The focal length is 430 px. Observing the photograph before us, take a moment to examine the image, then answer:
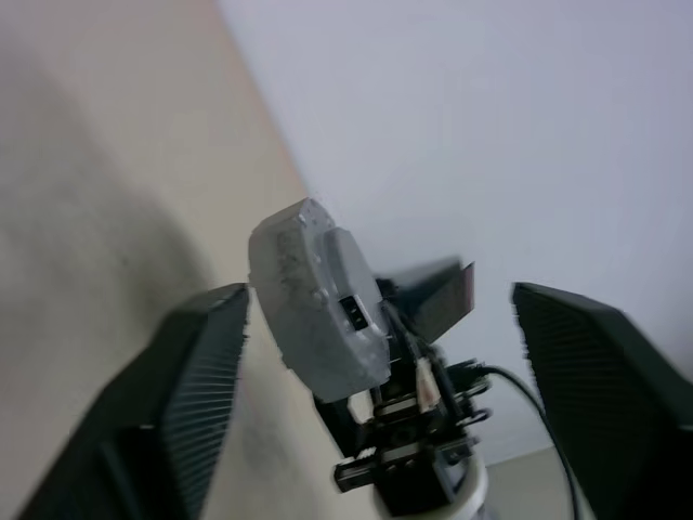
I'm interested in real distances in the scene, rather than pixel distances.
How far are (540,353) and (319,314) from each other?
66 mm

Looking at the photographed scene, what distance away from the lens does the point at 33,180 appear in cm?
17.1

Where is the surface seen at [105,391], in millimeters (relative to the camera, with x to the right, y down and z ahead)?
(-36, 20, 64)

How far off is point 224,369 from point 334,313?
56 mm

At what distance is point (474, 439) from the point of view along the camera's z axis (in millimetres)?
214

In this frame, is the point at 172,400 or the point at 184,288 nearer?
the point at 172,400

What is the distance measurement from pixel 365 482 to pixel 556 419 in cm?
16.4

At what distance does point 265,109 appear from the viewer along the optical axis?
0.689 metres

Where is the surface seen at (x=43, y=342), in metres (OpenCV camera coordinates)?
(-0.106, 0.029, 0.149)

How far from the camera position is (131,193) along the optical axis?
236 mm

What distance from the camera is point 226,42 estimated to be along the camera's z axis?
0.587 meters

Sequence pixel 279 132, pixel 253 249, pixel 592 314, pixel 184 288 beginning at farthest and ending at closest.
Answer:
pixel 279 132 → pixel 184 288 → pixel 253 249 → pixel 592 314

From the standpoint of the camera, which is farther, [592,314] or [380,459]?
[380,459]

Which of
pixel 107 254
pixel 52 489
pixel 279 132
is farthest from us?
pixel 279 132

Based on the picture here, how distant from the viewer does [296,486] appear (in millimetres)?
314

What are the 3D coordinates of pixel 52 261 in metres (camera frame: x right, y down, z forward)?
(-0.115, 0.000, 0.165)

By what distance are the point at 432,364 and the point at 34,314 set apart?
171 mm

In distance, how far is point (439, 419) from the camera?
0.689 ft

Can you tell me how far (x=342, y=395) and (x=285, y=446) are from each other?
19.1cm

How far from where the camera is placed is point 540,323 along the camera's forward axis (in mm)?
92

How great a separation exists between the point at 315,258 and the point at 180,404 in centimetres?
8.2

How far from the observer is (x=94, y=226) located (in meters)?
0.196

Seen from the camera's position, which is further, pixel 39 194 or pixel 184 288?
pixel 184 288
